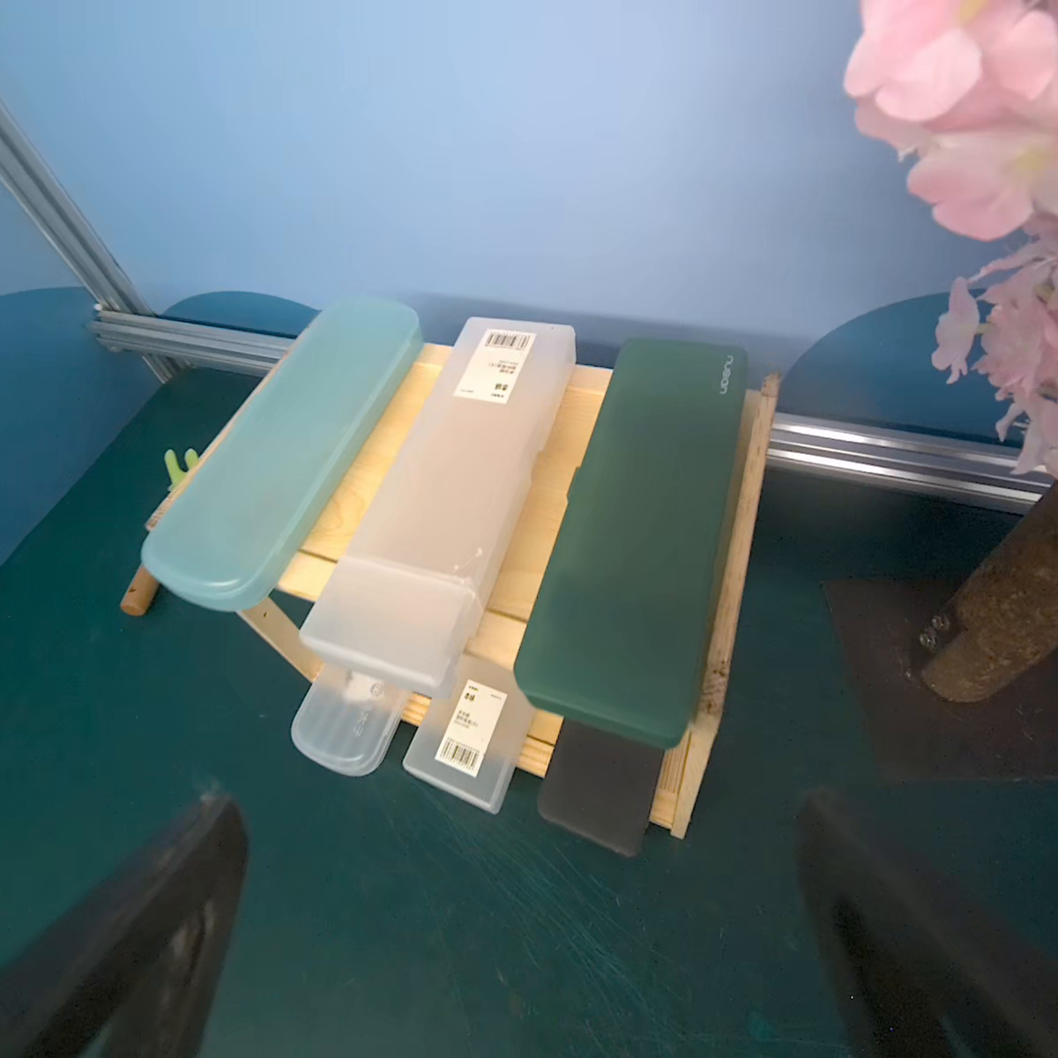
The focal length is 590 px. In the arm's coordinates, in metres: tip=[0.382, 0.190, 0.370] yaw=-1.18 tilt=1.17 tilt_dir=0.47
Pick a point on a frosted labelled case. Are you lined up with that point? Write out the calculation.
Frosted labelled case: pixel (394, 619)
Spot straight below the gripper: (602, 985)
Gap right in the picture: about -0.074 m
Gap up in the picture: about 0.111 m
Picture right, in the arm's axes = (cos(yaw), sin(yaw)) = (cos(-1.18), sin(-1.18)) = (0.381, -0.925)
Picture up, in the arm's axes = (-sin(yaw), cos(yaw)) = (0.925, 0.381)
Move = gap right * picture right + gap up * picture up = -0.074 * (0.381, -0.925) + 0.111 * (0.925, 0.381) = (0.074, 0.111) m
New position = tip + move = (0.382, 0.190) + (0.074, 0.111) = (0.456, 0.301) m
Length of the move = sqrt(0.074^2 + 0.111^2) = 0.133 m
Lined up (within 0.02 m)? 0.133 >= 0.02, so no
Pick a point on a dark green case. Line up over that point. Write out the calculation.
Dark green case: pixel (611, 659)
Spot straight below the gripper: (602, 985)
Gap right in the picture: about 0.020 m
Gap up in the picture: about 0.089 m
Picture right, in the arm's axes = (cos(yaw), sin(yaw)) = (cos(-1.18), sin(-1.18)) = (0.381, -0.925)
Picture up, in the arm's axes = (-sin(yaw), cos(yaw)) = (0.925, 0.381)
Move = gap right * picture right + gap up * picture up = 0.020 * (0.381, -0.925) + 0.089 * (0.925, 0.381) = (0.090, 0.015) m
New position = tip + move = (0.382, 0.190) + (0.090, 0.015) = (0.472, 0.205) m
Length of the move = sqrt(0.090^2 + 0.015^2) = 0.091 m
Lined up to begin with (within 0.02 m)? 0.091 >= 0.02, so no
